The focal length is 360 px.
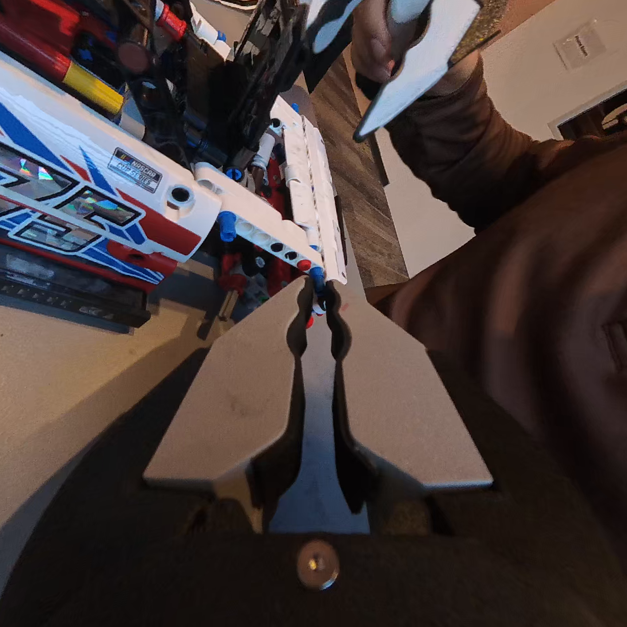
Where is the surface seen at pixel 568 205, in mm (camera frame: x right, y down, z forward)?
(198, -83, 272)

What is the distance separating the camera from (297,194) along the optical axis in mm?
159

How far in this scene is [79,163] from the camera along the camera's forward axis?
0.087 metres

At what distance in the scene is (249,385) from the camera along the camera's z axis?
8.4 centimetres

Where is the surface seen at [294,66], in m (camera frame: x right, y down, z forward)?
(-0.005, -0.072, 0.105)

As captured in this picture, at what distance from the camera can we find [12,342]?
0.100m

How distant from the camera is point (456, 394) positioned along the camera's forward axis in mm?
81

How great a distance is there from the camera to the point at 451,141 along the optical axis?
0.341 meters

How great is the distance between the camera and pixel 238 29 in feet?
0.916

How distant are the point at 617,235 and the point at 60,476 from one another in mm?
317

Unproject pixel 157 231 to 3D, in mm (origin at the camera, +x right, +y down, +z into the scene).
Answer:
(-46, -24, 108)

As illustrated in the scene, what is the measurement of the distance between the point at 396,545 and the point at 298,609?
16 millimetres

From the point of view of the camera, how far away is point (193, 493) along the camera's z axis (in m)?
0.063

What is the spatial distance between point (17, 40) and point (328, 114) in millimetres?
2836

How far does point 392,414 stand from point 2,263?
107mm

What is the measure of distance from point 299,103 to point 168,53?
23.0 cm

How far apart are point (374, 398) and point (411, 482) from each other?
20mm

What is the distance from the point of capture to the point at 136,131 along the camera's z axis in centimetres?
10.2
